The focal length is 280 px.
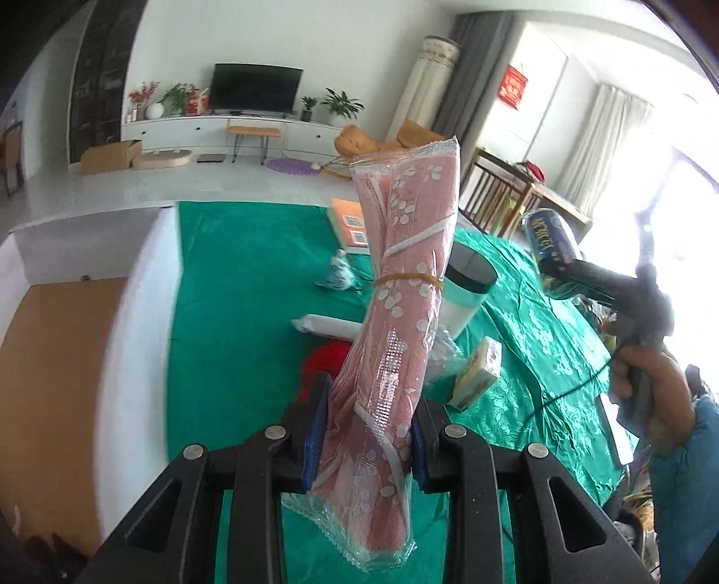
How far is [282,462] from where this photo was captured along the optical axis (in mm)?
66

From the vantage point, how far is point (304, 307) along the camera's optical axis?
0.34m

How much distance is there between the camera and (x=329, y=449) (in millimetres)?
97

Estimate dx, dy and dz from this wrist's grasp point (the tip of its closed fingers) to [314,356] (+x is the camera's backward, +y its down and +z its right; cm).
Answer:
(-12.5, 1.0, -4.7)

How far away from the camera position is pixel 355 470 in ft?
0.28

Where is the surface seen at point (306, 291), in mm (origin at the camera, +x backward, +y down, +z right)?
(-362, -22, -77)

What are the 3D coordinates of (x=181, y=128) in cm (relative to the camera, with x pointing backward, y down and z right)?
(-170.7, -165.2, -167.9)

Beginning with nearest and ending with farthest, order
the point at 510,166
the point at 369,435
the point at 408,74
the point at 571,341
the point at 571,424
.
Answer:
1. the point at 369,435
2. the point at 571,424
3. the point at 571,341
4. the point at 510,166
5. the point at 408,74

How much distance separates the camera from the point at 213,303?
0.30 m

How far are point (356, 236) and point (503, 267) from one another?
1.333 feet

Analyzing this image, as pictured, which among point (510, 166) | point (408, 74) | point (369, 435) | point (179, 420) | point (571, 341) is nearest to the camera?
point (369, 435)

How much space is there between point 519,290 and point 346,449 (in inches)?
24.01

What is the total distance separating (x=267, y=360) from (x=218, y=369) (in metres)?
0.05

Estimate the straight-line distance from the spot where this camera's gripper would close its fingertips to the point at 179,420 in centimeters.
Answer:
18.8

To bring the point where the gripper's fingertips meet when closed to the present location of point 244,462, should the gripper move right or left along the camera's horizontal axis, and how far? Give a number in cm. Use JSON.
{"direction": "left", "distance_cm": 3.2}

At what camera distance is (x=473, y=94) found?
1808 mm

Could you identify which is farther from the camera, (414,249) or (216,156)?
(216,156)

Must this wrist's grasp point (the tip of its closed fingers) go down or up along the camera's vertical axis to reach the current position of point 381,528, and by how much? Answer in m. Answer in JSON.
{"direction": "down", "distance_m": 0.044}

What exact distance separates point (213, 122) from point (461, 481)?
111.39 inches

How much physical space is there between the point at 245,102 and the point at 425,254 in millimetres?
2853

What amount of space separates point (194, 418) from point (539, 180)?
2.76 metres

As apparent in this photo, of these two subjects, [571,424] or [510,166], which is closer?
[571,424]

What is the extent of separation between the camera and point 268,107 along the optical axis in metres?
2.00

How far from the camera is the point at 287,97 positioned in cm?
198.6

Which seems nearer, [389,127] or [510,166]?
[510,166]

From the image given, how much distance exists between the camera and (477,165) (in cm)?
211.5

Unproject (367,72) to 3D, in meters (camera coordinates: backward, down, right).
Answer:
(-1.995, -2.342, 0.033)
